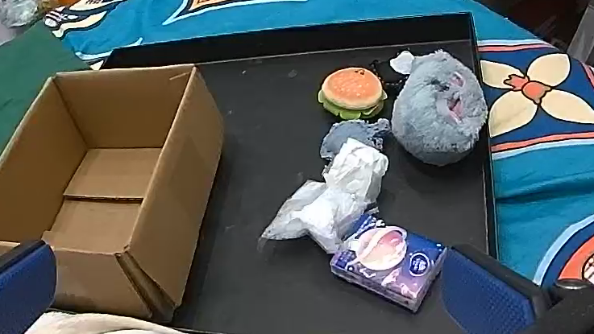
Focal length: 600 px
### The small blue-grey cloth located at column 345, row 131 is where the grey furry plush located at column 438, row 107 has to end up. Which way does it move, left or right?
left

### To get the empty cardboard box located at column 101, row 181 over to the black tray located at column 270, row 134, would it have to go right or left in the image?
right

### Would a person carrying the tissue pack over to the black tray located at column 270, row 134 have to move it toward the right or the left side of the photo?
left

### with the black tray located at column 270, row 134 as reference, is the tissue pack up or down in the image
down

